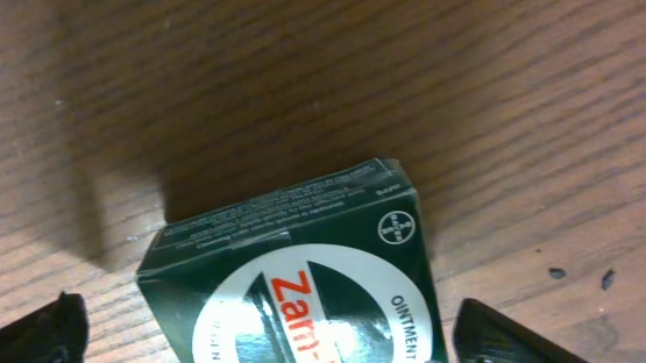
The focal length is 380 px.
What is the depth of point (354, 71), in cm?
9.0
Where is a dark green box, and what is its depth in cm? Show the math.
Position in the image: (285, 279)
Opposite edges: (159, 324), (430, 275)
Size in pixels = sqrt((430 - 159)^2 + (324 - 275)^2) = 275 px
Physical size ≈ 6.0 cm
Distance from the camera = focal length * physical size / size in pixels = 380 * 6.0 / 275 = 8.3 cm
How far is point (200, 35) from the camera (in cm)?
8.7
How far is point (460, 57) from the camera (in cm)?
8.9
